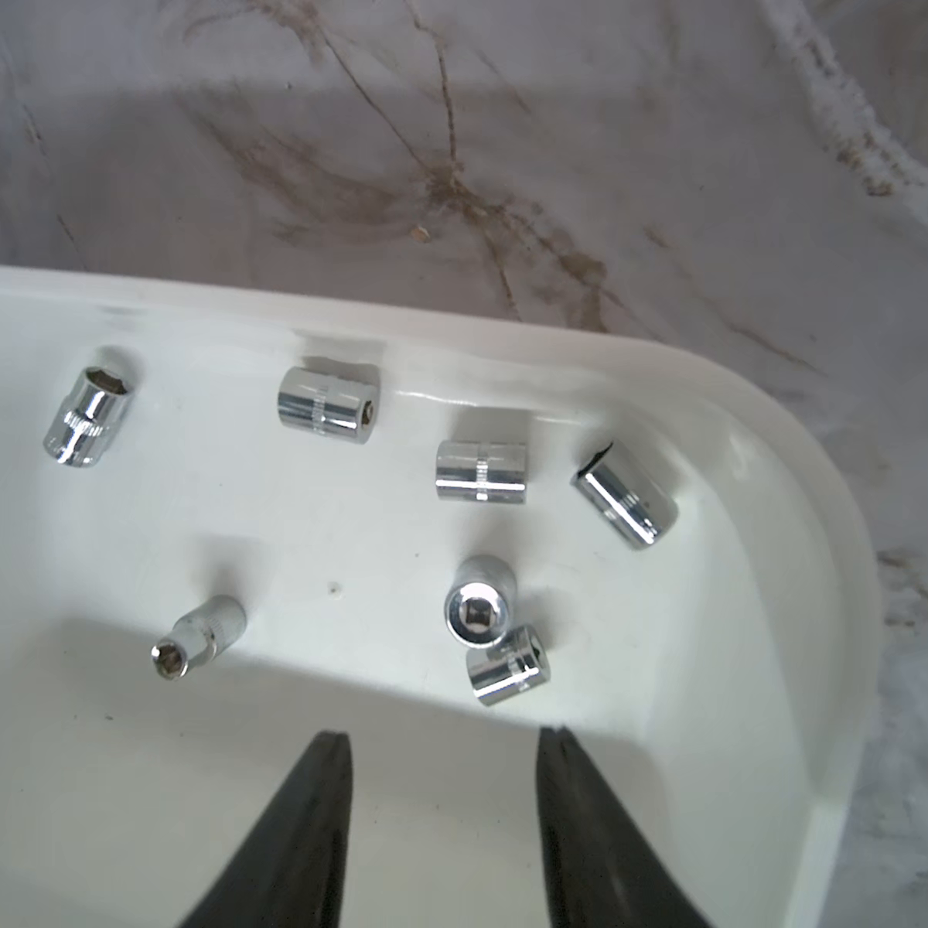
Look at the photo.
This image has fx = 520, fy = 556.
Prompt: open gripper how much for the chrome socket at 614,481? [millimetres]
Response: Roughly 15 millimetres

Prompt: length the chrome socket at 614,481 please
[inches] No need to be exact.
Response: Roughly 1 inch

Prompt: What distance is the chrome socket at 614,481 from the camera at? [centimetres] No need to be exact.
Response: Roughly 14 centimetres

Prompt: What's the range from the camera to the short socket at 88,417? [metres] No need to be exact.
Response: Roughly 0.17 metres

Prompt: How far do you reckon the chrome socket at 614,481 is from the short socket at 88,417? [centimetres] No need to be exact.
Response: Roughly 17 centimetres

